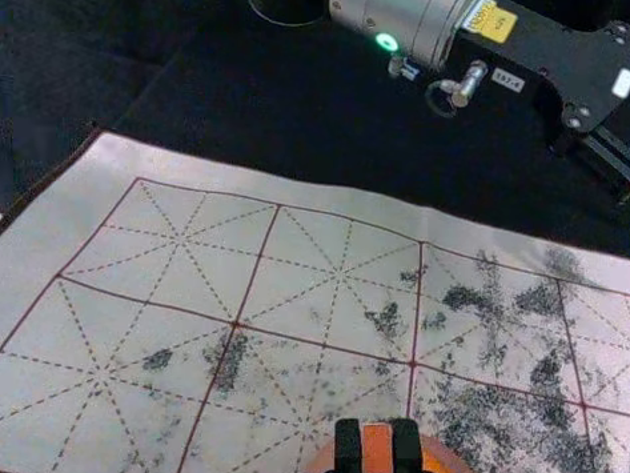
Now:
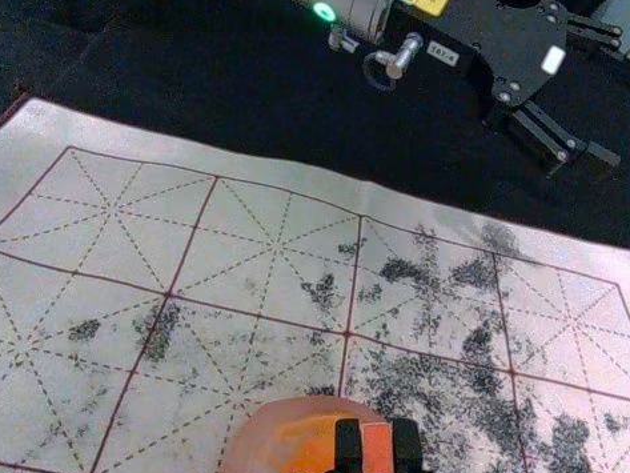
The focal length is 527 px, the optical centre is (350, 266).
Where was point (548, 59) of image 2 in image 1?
[618, 82]
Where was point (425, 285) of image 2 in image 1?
[489, 313]
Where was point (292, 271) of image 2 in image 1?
[355, 299]
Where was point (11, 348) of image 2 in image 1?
[90, 377]
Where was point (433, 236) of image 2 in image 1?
[495, 262]
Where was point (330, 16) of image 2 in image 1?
[393, 46]
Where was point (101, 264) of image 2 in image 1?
[171, 294]
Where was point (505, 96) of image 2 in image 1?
[575, 122]
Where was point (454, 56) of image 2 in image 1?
[520, 82]
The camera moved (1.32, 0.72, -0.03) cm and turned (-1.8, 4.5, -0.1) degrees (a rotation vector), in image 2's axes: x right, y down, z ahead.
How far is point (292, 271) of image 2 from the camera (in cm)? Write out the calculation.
In image 1: (355, 299)
Lens distortion: small
Corrected for the turn = (355, 299) rotated by (1.8, -4.5, 0.1) degrees = (314, 282)
Disparity in x = 314 - 292 = 22 px
Pixels from centre = 314 - 350 = -36 px
Depth = (focal length * move right - pixels from centre * move ahead) / disparity = (527 * 1.32 - (-36) * (-0.03)) / 22 = (695.64 - 1.08) / 22 = 694.56 / 22 = 31.6 cm
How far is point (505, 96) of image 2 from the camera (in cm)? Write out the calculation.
In image 1: (575, 122)
Lens distortion: small
Corrected for the turn = (575, 122) rotated by (1.8, -4.5, 0.1) degrees = (530, 109)
Disparity in x = 530 - 505 = 25 px
Pixels from centre = 530 - 350 = 180 px
Depth = (focal length * move right - pixels from centre * move ahead) / disparity = (527 * 1.32 - 180 * (-0.03)) / 25 = (695.64 - (-5.4)) / 25 = 701.04 / 25 = 28.0 cm
